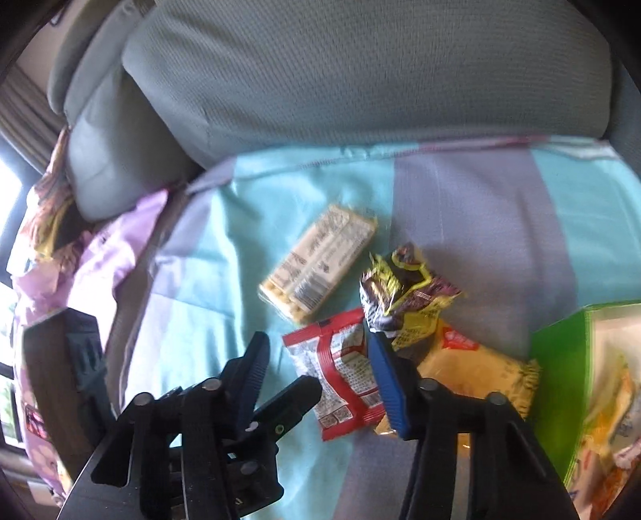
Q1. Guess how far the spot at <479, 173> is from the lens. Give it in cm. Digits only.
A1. 18

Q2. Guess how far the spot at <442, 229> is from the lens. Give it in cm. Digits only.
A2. 18

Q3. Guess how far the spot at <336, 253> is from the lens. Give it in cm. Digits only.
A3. 19

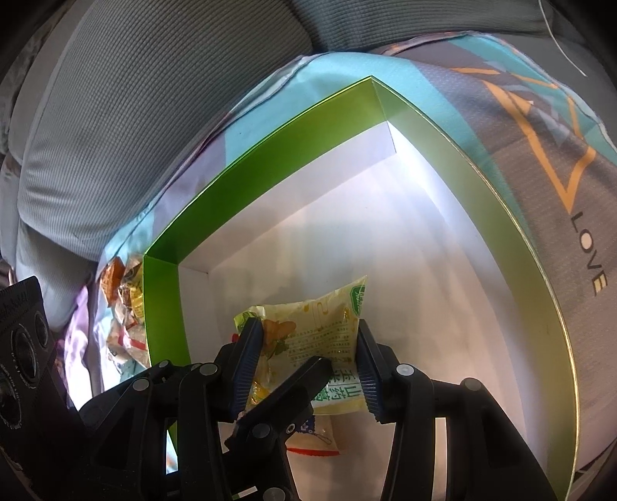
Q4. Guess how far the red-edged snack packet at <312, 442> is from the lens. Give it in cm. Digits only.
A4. 12

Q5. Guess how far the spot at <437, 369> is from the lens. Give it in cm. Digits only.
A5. 11

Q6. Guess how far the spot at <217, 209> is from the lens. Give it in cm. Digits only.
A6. 15

